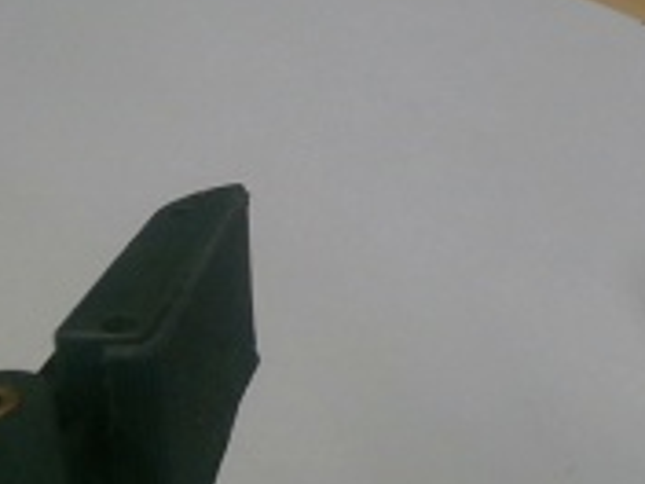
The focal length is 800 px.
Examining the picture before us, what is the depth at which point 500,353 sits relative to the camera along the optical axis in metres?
0.267

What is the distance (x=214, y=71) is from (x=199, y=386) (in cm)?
33.9

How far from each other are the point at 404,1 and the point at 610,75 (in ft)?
0.405

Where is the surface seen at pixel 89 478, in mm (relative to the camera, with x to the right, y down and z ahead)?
(-19, 19, 69)

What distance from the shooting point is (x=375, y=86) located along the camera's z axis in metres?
0.379

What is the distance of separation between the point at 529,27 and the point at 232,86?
0.512 feet

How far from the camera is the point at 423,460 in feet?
0.802

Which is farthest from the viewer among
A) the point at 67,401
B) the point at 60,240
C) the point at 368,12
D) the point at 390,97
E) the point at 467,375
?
the point at 368,12

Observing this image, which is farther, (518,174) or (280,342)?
(518,174)

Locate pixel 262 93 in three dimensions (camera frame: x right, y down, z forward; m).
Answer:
(-0.028, -0.071, 0.383)

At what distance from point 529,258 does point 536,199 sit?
0.032m

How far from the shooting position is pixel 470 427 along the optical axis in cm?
25.0

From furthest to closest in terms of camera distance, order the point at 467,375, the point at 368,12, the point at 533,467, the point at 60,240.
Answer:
the point at 368,12 > the point at 60,240 > the point at 467,375 > the point at 533,467

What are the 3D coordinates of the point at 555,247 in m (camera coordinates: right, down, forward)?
(0.089, 0.002, 0.297)

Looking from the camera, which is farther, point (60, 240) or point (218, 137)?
point (218, 137)

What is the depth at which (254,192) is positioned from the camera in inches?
13.19

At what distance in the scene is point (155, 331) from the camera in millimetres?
69

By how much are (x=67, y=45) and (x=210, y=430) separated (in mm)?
387

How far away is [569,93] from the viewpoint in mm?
361

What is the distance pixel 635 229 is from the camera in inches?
11.78

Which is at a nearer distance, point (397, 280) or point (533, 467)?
point (533, 467)

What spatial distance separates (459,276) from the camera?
292mm

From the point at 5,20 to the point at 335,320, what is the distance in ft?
0.951
